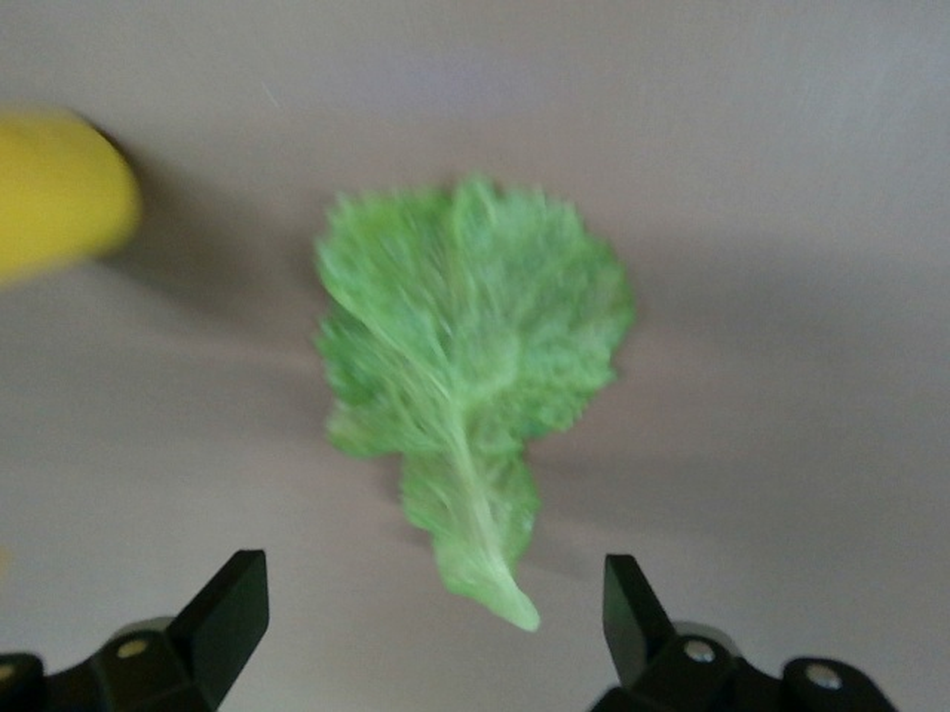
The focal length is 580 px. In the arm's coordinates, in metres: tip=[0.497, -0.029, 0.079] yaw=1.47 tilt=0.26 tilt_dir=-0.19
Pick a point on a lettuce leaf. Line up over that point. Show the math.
Lettuce leaf: at (477, 322)
Spot straight below the gripper: (452, 457)
Error right in the image ≈ 0.010 m
Error up in the image ≈ 0.051 m
Image right, in the arm's axes = (cos(yaw), sin(yaw)) = (cos(1.47), sin(1.47)) = (0.101, 0.995)
Image up, in the arm's axes = (-sin(yaw), cos(yaw)) = (-0.995, 0.101)
Move = error right × image right + error up × image up = 0.010 × (0.101, 0.995) + 0.051 × (-0.995, 0.101) = (-0.050, 0.015) m
Goal = tip + move = (0.497, -0.029) + (-0.050, 0.015) = (0.447, -0.014) m
Distance to move = √((-0.050)² + 0.015²) = 0.052 m
Lined up before the move (within 0.02 m)? 0.052 ≥ 0.02, so no
